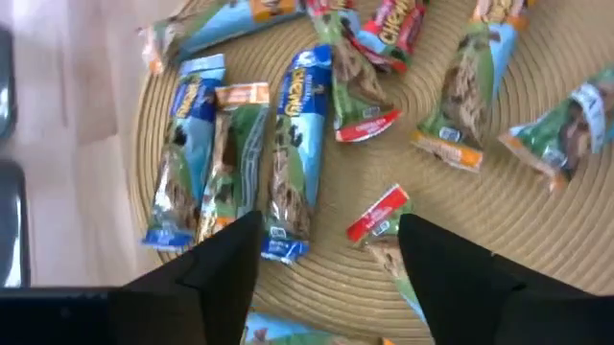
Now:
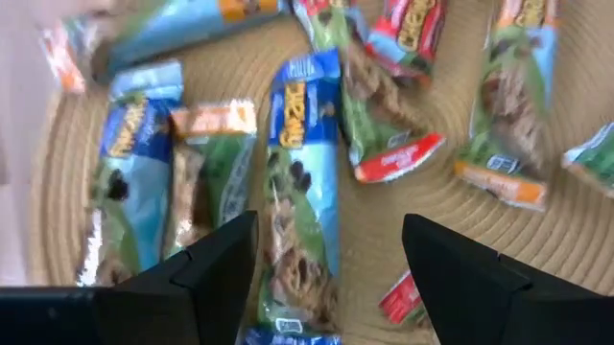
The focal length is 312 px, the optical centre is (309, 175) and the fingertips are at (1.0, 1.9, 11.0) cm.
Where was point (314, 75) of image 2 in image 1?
[312, 63]
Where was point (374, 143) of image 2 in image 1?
[351, 114]
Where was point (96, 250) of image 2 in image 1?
[166, 174]
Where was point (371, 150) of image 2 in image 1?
[348, 120]
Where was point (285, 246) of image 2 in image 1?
[279, 181]
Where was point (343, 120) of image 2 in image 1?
[332, 96]
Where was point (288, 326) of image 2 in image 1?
[277, 232]
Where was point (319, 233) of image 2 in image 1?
[302, 174]
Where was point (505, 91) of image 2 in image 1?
[460, 77]
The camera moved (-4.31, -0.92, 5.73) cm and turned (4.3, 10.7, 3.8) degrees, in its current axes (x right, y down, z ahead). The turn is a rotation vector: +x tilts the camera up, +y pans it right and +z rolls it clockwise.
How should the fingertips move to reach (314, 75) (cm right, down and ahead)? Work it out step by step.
Same point in image 1: (312, 63)
Lens distortion: small
With the camera's turn undone = (312, 63) rotated by (-4.3, -10.7, -3.8) degrees = (247, 89)
Parallax in x = 247 - 314 = -67 px
Pixels from centre = 247 - 309 = -62 px
Depth = (focal length × move right - pixels from centre × move ahead) / parallax = (312 × (-4.31) - (-62) × 5.73) / (-67) = (-1344.72 - (-355.26)) / (-67) = -989.46 / (-67) = 14.8 cm
Right of the camera = (x - centre x) × depth / focal length = (314 - 309) × 14.8 / 312 = 0.2 cm
Down from the camera = (y - centre y) × depth / focal length = (75 - 175) × 14.8 / 312 = -4.7 cm
Offset = (right, down, depth) - fingertips = (0.2, -4.7, 14.8) - (1.0, 1.9, 11.0) = (-0.8, -6.6, 3.8) cm
Would the fingertips close on that exact spot? no
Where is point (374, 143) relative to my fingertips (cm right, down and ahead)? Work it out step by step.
Same point in image 1: (351, 114)
Lens distortion: small
With the camera's turn undone = (351, 114) rotated by (-4.3, -10.7, -3.8) degrees = (289, 138)
Parallax in x = 289 - 374 = -85 px
Pixels from centre = 289 - 309 = -20 px
Depth = (focal length × move right - pixels from centre × move ahead) / parallax = (312 × (-4.31) - (-20) × 5.73) / (-85) = (-1344.72 - (-114.6)) / (-85) = -1230.12 / (-85) = 14.5 cm
Right of the camera = (x - centre x) × depth / focal length = (374 - 309) × 14.5 / 312 = 3.0 cm
Down from the camera = (y - centre y) × depth / focal length = (143 - 175) × 14.5 / 312 = -1.5 cm
Offset = (right, down, depth) - fingertips = (3.0, -1.5, 14.5) - (1.0, 1.9, 11.0) = (2.0, -3.4, 3.5) cm
Would the fingertips close on that exact spot? no
